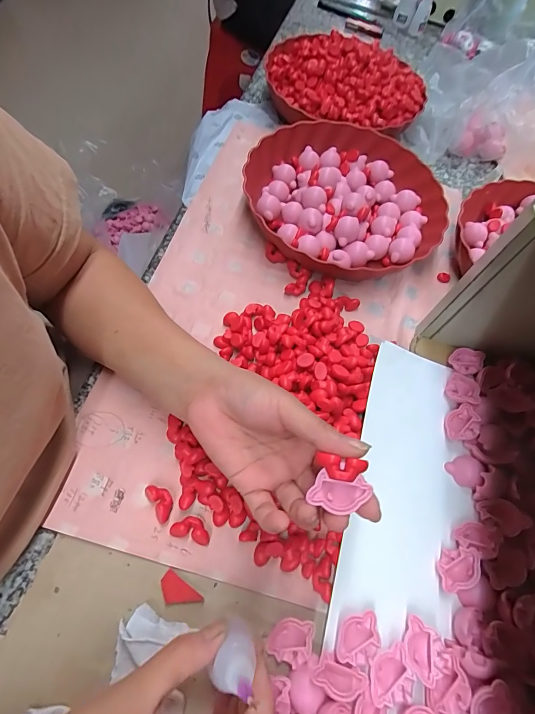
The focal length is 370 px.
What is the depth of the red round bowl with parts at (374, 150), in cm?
45.4
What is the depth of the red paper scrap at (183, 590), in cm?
27.7
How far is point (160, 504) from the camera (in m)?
0.295
